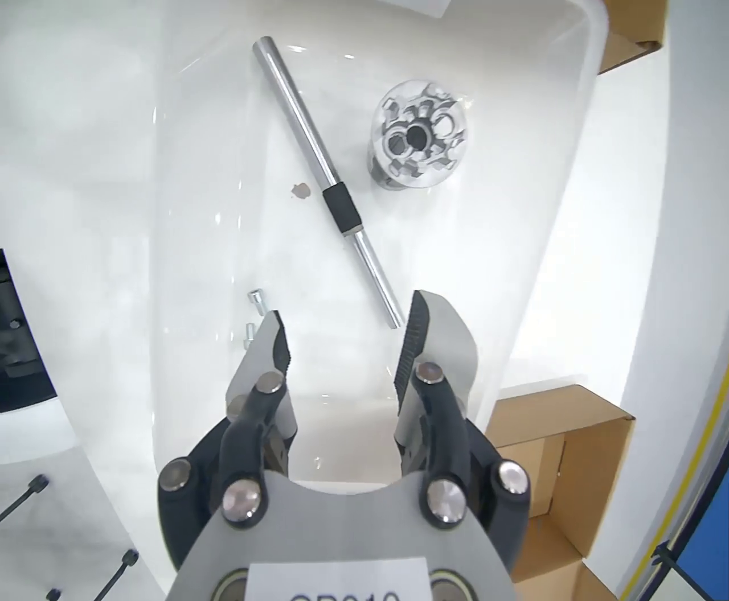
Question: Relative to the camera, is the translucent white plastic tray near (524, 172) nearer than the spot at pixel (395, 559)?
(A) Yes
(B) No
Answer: (B)

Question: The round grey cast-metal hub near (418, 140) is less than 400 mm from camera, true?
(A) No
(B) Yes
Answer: (B)

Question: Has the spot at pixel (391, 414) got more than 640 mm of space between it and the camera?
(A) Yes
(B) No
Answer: (B)

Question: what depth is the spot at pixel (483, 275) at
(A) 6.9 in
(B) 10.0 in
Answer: (B)

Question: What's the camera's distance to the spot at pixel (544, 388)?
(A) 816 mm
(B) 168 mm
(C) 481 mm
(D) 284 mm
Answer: (D)

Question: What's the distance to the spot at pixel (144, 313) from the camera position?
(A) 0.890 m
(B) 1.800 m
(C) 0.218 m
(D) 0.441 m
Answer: (C)

